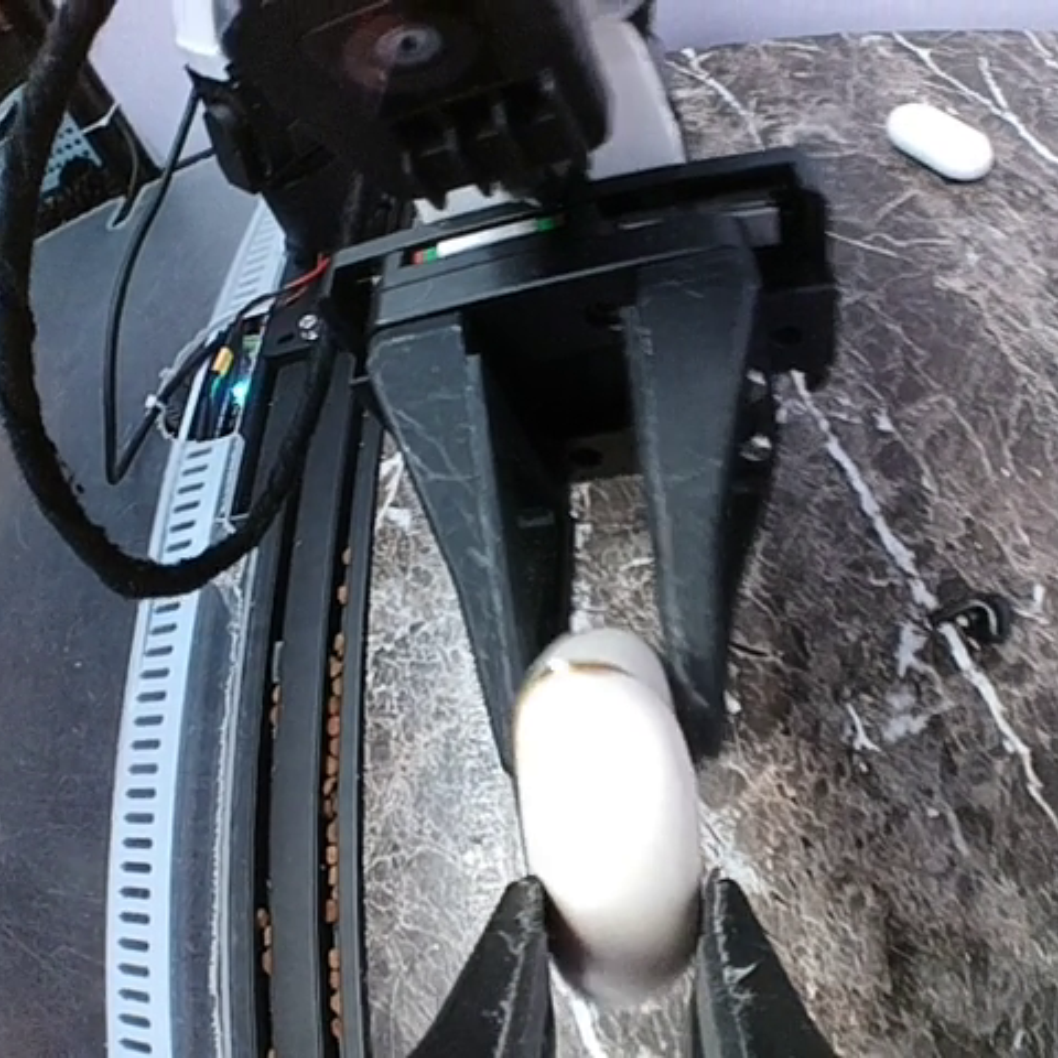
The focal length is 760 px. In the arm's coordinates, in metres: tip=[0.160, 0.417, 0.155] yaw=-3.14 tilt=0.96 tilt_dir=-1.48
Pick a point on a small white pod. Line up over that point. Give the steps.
Small white pod: pixel (940, 142)
Where the gripper would land: (621, 914)
Gap right in the image ≈ 0.164 m
Gap up in the image ≈ 0.363 m
Image right, in the arm's axes = (cos(yaw), sin(yaw)) = (cos(-3.14), sin(-3.14)) = (-1.000, -0.002)
Image up, in the arm's axes = (-sin(yaw), cos(yaw)) = (0.002, -1.000)
Move = gap right × image right + gap up × image up = 0.164 × (-1.000, -0.002) + 0.363 × (0.002, -1.000) = (-0.163, -0.363) m
New position = tip + move = (0.160, 0.417) + (-0.163, -0.363) = (-0.003, 0.054) m
Distance to move = √((-0.163)² + (-0.363)²) = 0.398 m
Already lined up (within 0.02 m)? 0.398 ≥ 0.02, so no
